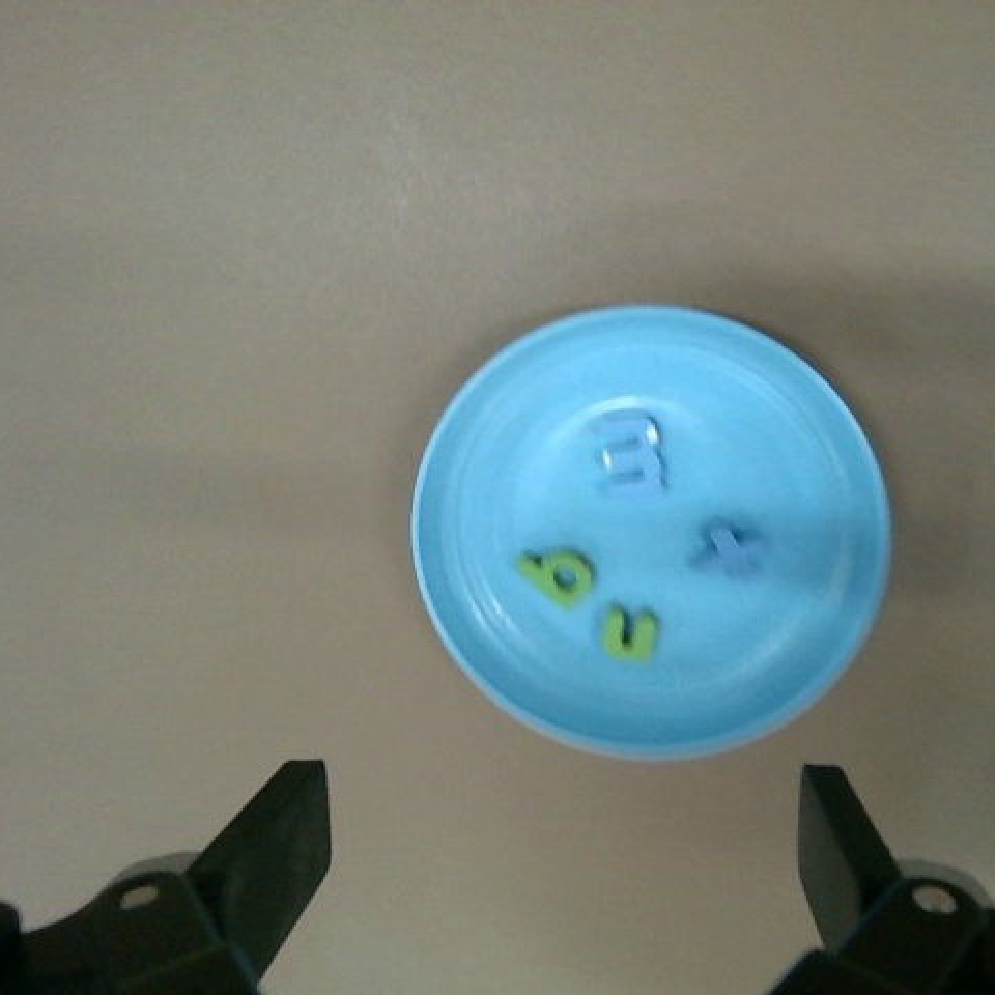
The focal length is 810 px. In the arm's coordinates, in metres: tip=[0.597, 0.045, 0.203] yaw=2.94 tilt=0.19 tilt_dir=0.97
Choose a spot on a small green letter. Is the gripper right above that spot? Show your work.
Small green letter: pixel (562, 575)
Going straight down, the gripper lands at: (623, 528)
Error right in the image: about -0.028 m
Error up in the image: about -0.022 m
Image right, in the arm's axes = (cos(yaw), sin(yaw)) = (cos(2.94), sin(2.94)) = (-0.980, 0.200)
Image up, in the arm's axes = (-sin(yaw), cos(yaw)) = (-0.200, -0.980)
Move = error right * image right + error up * image up = -0.028 * (-0.980, 0.200) + (-0.022) * (-0.200, -0.980) = (0.032, 0.016) m
Target = tip + move = (0.597, 0.045) + (0.032, 0.016) = (0.629, 0.061) m
Length of the move = sqrt(0.032^2 + 0.016^2) = 0.036 m
Lined up (within 0.02 m)? 0.036 >= 0.02, so no
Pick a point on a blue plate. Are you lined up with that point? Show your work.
Blue plate: pixel (651, 506)
Going straight down, the gripper lands at: (623, 528)
Error right in the image: about 0.013 m
Error up in the image: about 0.011 m
Image right, in the arm's axes = (cos(yaw), sin(yaw)) = (cos(2.94), sin(2.94)) = (-0.980, 0.200)
Image up, in the arm's axes = (-sin(yaw), cos(yaw)) = (-0.200, -0.980)
Move = error right * image right + error up * image up = 0.013 * (-0.980, 0.200) + 0.011 * (-0.200, -0.980) = (-0.015, -0.008) m
Target = tip + move = (0.597, 0.045) + (-0.015, -0.008) = (0.582, 0.037) m
Length of the move = sqrt((-0.015)^2 + (-0.008)^2) = 0.017 m
Lined up (within 0.02 m)? 0.017 < 0.02, so yes
